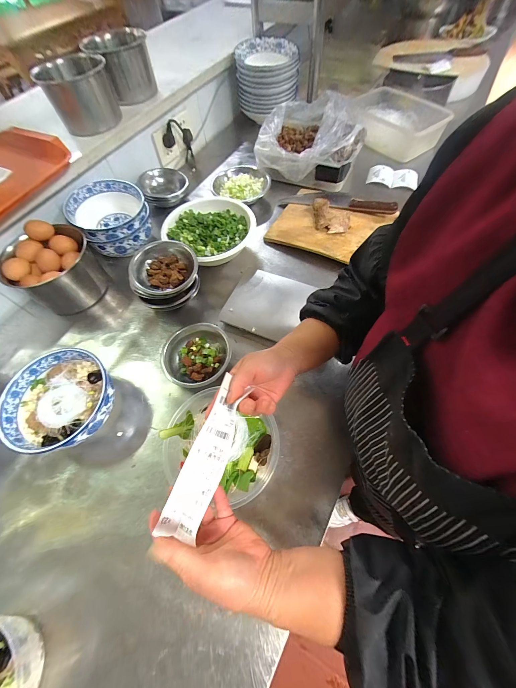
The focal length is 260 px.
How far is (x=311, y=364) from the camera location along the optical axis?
0.372m

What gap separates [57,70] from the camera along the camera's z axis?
0.608 metres

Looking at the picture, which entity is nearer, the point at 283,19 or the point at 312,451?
the point at 312,451

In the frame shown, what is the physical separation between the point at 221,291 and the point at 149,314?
17.0cm

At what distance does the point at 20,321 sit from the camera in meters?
0.621

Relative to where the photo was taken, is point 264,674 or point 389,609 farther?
point 264,674

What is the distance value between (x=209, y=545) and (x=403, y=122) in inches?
47.33

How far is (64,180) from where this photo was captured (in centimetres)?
59.5

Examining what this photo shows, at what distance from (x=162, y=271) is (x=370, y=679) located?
2.007 ft

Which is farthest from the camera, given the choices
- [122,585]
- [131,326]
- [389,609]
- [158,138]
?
[158,138]

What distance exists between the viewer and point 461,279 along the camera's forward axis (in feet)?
0.634

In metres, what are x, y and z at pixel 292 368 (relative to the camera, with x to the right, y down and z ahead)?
(0.047, 0.034, 0.360)

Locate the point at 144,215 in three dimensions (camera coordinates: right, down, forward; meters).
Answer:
(-0.270, -0.305, 0.626)

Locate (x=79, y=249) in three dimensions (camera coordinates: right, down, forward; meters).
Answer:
(-0.413, -0.220, 0.613)

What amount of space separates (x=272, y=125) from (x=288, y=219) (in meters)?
0.325

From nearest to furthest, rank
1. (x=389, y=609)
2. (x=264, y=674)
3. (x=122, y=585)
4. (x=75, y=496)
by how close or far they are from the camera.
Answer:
1. (x=389, y=609)
2. (x=264, y=674)
3. (x=122, y=585)
4. (x=75, y=496)

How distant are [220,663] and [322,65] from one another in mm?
1521

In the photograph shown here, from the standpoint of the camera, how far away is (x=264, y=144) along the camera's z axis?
0.733 meters

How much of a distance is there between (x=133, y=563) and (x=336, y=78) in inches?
60.00

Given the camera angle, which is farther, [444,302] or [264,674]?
[264,674]

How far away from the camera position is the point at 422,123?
85.1 cm

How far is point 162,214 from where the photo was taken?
787 mm

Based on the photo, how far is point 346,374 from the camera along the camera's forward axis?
50.1 centimetres
